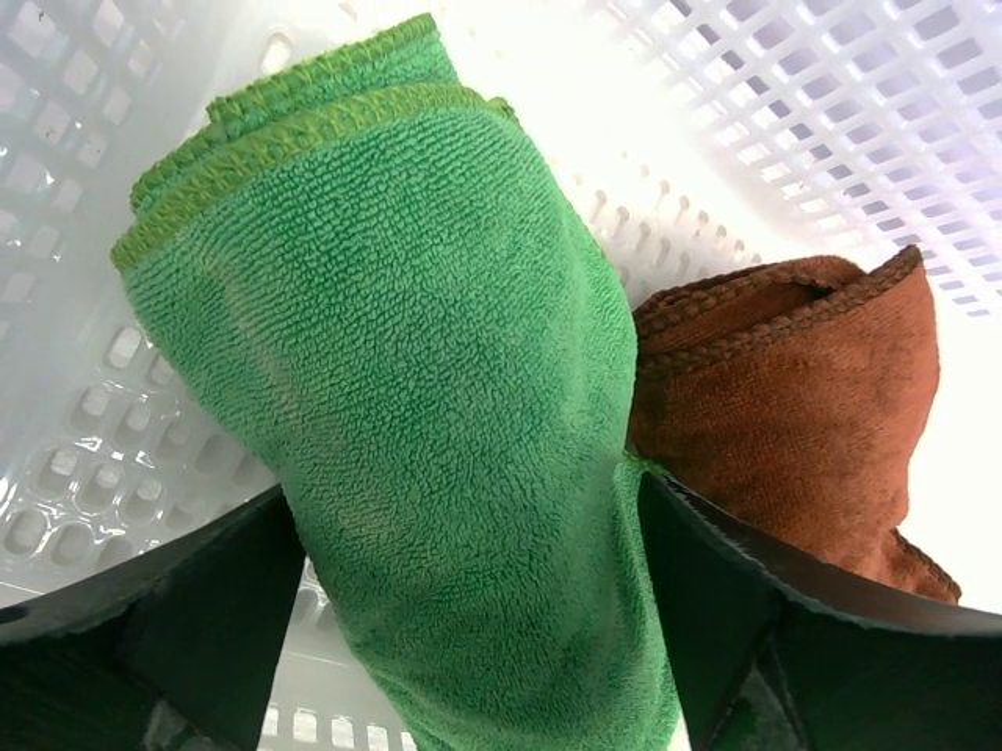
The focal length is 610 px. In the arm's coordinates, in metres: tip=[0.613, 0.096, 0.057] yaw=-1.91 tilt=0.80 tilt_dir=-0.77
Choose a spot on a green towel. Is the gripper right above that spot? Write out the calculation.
Green towel: pixel (364, 269)
Going straight down, the gripper lands at: (477, 481)
Error right in the image ≈ -0.035 m
Error up in the image ≈ 0.047 m
Image right, in the arm's axes = (cos(yaw), sin(yaw)) = (cos(-1.91), sin(-1.91)) = (-0.333, -0.943)
Image up, in the arm's axes = (-sin(yaw), cos(yaw)) = (0.943, -0.333)
Move = error right × image right + error up × image up = -0.035 × (-0.333, -0.943) + 0.047 × (0.943, -0.333) = (0.056, 0.017) m
New position = tip + move = (0.613, 0.096) + (0.056, 0.017) = (0.669, 0.113) m
Distance to move = √(0.056² + 0.017²) = 0.059 m
Lined up (within 0.02 m)? 0.059 ≥ 0.02, so no
